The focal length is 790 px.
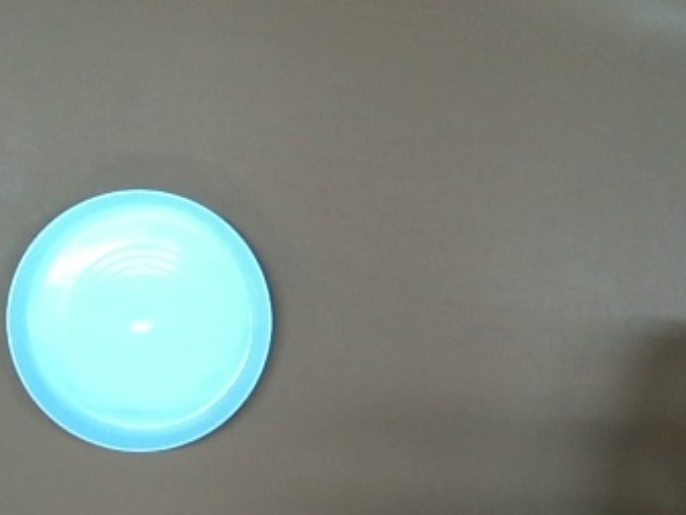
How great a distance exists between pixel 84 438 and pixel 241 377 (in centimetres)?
11.9

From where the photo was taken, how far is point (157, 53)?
0.585 m

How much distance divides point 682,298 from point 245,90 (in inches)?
14.61

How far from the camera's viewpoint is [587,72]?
62.5cm

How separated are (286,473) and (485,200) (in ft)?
0.833

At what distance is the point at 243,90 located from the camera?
59.1 centimetres

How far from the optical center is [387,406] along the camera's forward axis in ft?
1.925

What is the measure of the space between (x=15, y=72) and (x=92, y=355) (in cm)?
20.9

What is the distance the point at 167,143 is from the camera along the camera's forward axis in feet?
1.907

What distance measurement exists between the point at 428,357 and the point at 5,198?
329mm

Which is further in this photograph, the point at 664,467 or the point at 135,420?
the point at 664,467

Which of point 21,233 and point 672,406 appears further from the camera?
point 672,406

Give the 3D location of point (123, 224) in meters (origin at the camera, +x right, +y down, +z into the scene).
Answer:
(-0.157, -0.022, 0.563)

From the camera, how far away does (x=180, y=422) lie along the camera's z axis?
561 millimetres

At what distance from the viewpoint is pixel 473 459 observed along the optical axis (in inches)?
23.30

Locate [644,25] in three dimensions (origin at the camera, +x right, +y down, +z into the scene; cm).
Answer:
(23.1, -17.6, 63.3)

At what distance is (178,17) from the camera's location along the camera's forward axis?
58.9 cm

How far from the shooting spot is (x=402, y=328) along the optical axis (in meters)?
0.592

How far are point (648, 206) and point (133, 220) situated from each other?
39.0 centimetres

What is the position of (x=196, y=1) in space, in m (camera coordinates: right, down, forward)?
(-0.107, -0.185, 0.592)
